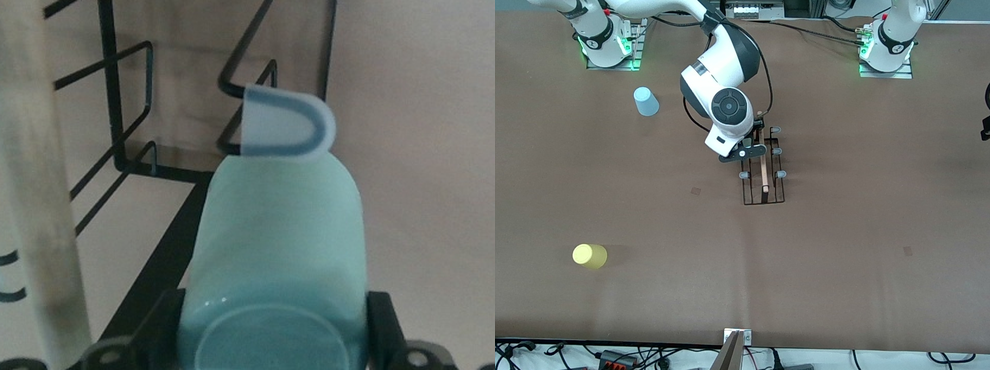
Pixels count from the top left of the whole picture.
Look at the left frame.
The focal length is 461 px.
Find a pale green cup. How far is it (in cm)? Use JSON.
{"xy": [272, 275], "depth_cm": 12.7}
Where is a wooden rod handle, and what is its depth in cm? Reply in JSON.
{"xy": [13, 98], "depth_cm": 9.7}
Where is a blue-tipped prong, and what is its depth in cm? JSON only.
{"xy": [287, 124], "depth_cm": 12.1}
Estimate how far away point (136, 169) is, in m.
0.307
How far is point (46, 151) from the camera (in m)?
0.105
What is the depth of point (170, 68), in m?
0.276
